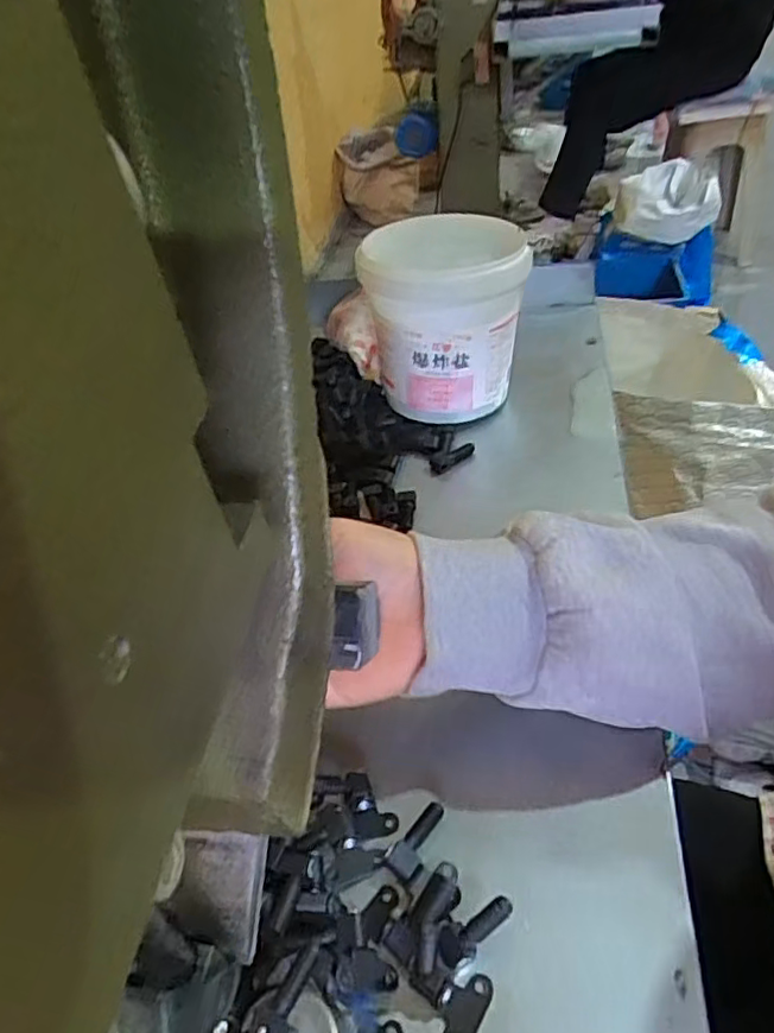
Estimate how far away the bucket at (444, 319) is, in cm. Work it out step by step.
Edge pixels: (443, 214), (443, 425)
Physical size ≈ 16.4 cm
Apparent size = 425 - 214 = 211 px
Focal length ≈ 690 px
Distance = focal length * physical size / apparent size = 690 * 16.4 / 211 = 53.6 cm
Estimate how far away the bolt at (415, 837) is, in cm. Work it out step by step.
Edge pixels: (443, 808), (391, 872)
Physical size ≈ 3.8 cm
Apparent size = sqrt((443 - 391)^2 + (872 - 808)^2) = 82 px
Distance = focal length * physical size / apparent size = 690 * 3.8 / 82 = 32.0 cm
